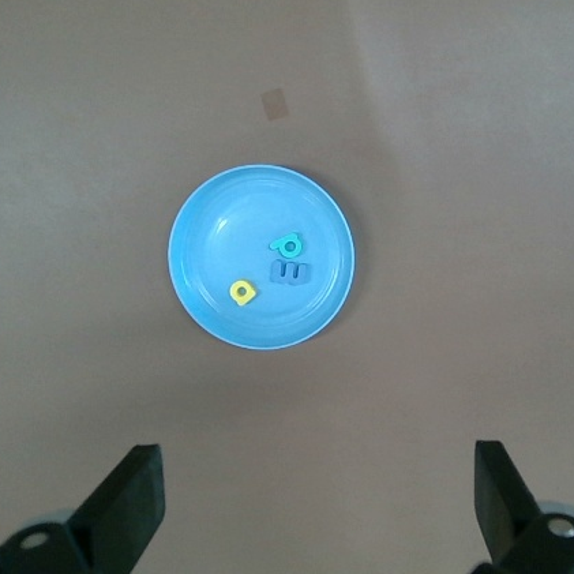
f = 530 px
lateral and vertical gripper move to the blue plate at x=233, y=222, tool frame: left by 12.1 cm, up by 5.8 cm
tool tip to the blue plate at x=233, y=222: 43.6 cm
